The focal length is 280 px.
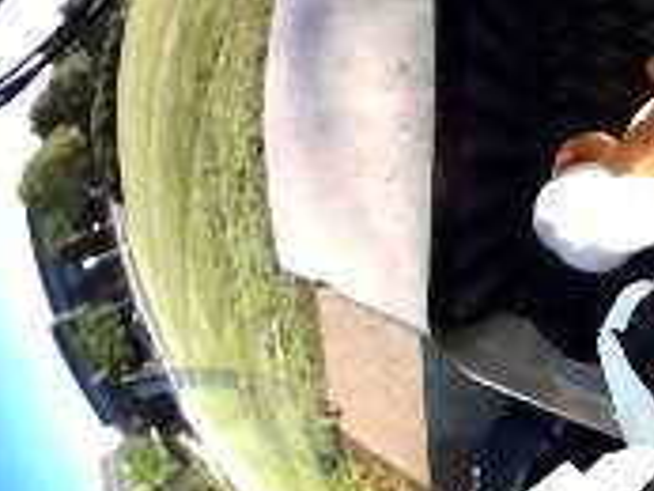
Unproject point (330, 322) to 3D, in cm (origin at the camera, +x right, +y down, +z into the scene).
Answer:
(1.0, 41.0, 152.1)

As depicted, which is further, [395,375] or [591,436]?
[395,375]

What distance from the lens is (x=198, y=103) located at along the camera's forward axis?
2227 mm

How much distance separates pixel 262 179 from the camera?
165.9 centimetres

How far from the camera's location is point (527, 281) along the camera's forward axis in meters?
0.238

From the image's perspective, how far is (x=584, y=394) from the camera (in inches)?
4.74

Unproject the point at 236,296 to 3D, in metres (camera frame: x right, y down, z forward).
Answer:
(-0.801, 0.412, 2.520)

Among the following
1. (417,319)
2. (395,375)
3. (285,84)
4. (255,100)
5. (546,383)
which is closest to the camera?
(546,383)

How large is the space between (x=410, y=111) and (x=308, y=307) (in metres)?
1.435

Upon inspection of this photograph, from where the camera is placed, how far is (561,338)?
17.6 centimetres

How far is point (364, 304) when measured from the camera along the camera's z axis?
0.455m

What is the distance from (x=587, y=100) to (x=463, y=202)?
6.13 inches

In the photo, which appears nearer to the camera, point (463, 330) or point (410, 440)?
point (463, 330)

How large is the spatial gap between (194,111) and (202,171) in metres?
0.517

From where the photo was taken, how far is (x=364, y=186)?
389 millimetres

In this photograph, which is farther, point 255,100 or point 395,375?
point 255,100

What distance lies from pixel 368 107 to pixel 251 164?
1.482m

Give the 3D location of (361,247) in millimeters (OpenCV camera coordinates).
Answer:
(49, 2, 425)

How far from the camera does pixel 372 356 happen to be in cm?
132.8

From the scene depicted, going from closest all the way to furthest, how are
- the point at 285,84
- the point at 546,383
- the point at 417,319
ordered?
the point at 546,383 → the point at 417,319 → the point at 285,84

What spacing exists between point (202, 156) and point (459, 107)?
2.522m

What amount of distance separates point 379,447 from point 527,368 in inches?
72.29

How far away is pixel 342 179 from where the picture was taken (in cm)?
41.8
